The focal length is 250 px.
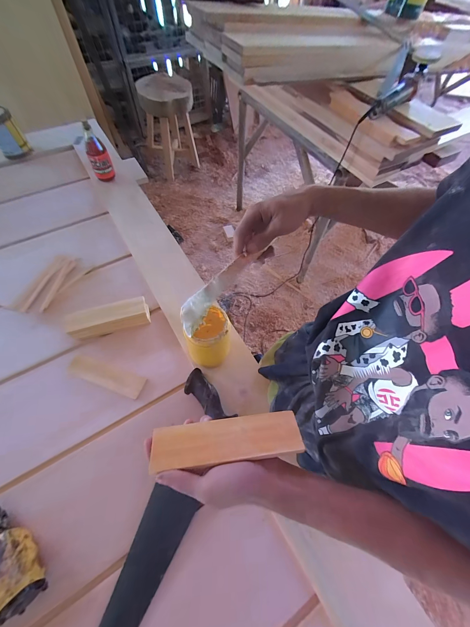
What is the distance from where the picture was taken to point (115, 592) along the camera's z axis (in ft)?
1.373

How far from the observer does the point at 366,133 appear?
3.006 ft

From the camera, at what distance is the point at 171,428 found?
1.060 ft

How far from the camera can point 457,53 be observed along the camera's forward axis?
4.195 feet

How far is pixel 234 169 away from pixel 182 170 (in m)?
0.496

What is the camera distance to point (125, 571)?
0.431m

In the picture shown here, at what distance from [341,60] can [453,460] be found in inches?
55.44

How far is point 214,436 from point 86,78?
2.684 m

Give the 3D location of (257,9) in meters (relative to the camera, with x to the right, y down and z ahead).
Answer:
(0.082, -1.120, 0.936)

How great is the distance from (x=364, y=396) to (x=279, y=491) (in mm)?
156

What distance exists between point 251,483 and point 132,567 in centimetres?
34.5

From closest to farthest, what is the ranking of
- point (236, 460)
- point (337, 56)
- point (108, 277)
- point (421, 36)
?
1. point (236, 460)
2. point (108, 277)
3. point (337, 56)
4. point (421, 36)

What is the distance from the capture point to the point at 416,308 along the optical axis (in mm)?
266

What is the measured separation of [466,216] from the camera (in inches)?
8.82

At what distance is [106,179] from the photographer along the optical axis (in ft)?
3.017

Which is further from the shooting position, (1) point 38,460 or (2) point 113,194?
(2) point 113,194

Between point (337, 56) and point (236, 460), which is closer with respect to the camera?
point (236, 460)

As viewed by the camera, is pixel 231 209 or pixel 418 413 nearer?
pixel 418 413

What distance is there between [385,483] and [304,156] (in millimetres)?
1301

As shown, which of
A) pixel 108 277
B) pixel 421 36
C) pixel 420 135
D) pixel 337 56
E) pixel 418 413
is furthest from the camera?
pixel 421 36

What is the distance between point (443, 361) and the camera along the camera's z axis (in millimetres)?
237

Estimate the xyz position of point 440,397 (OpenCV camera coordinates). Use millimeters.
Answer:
(194, 79, 240)

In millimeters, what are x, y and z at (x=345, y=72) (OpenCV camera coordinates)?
(445, -966, 1019)
